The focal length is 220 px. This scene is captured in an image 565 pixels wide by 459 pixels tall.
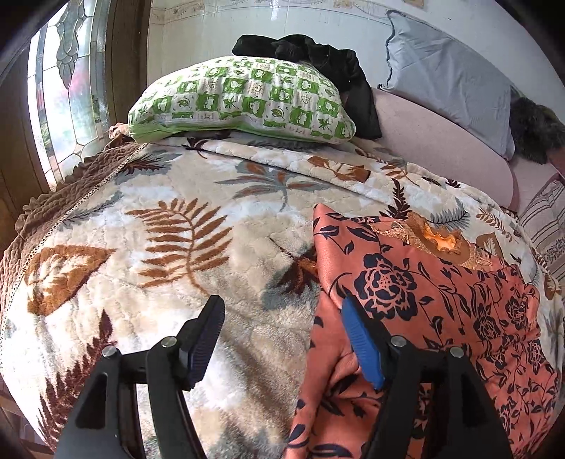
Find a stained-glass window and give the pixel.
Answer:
(71, 88)

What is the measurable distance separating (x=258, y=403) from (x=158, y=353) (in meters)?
0.092

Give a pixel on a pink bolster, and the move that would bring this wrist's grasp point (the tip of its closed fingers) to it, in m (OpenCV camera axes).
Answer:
[434, 141], offset (0.441, -0.328, 0.326)

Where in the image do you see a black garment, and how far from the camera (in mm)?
(328, 59), 416 mm

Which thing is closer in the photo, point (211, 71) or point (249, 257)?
point (249, 257)

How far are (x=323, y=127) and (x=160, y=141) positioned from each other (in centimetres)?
36.4

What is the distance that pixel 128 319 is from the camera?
0.145 m

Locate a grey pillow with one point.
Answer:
(448,77)

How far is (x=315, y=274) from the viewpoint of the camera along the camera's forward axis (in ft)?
0.714

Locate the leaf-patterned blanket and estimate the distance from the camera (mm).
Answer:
(169,226), 237 mm

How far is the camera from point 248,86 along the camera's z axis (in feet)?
1.115

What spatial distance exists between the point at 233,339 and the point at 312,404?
0.073 meters

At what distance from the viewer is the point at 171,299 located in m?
0.159

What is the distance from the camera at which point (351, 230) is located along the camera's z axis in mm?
233

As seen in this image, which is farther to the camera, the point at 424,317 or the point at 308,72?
the point at 308,72

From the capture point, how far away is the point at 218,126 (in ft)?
1.267

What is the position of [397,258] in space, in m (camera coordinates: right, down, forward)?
(0.131, 0.018, 0.219)

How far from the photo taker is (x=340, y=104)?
374 mm

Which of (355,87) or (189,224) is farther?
(355,87)

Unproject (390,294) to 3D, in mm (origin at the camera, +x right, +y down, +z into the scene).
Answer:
(97, 46, 172)

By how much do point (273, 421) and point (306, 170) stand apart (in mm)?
348

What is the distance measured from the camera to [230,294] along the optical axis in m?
0.176
